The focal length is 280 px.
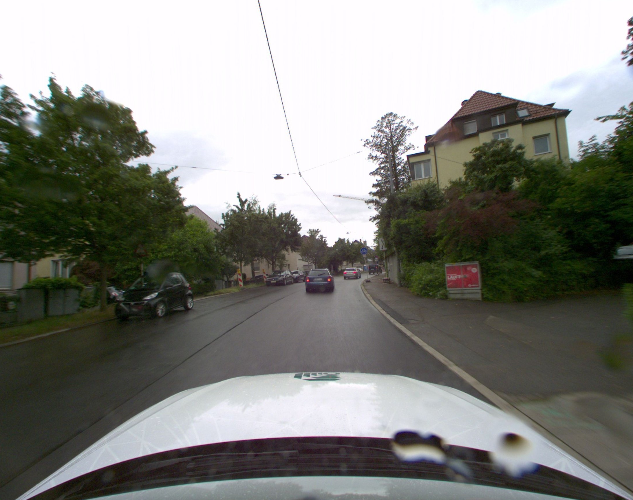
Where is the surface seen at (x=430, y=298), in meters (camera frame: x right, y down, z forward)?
(4.32, 1.85, 10.66)

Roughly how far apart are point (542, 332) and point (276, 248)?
27497 mm

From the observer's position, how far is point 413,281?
1224 cm

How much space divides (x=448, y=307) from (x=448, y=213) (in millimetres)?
3937

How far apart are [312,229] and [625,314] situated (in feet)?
149

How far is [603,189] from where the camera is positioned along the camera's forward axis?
1212 cm

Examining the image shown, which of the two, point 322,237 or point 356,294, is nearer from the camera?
point 356,294

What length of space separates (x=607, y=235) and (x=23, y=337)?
22.0 meters

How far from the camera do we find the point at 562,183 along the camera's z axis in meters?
12.6

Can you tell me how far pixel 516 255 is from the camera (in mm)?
11241

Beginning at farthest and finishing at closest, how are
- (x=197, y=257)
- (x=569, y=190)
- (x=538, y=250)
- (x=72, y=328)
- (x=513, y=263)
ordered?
(x=197, y=257) → (x=569, y=190) → (x=538, y=250) → (x=513, y=263) → (x=72, y=328)

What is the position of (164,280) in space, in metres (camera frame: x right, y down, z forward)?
(-6.16, 1.22, 11.17)

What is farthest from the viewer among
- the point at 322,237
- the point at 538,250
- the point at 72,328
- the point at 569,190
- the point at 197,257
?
the point at 322,237

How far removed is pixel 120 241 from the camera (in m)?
10.4

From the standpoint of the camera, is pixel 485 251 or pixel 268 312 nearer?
pixel 268 312

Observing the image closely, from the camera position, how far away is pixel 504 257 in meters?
11.6

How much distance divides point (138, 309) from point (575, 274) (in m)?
16.7

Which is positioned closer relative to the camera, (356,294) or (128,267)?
(356,294)

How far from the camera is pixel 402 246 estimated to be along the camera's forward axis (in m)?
15.4

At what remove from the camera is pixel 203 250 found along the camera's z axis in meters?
22.7

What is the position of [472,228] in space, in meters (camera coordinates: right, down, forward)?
(5.28, -0.71, 9.68)

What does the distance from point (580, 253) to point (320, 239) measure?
3852 cm

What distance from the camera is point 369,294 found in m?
13.1
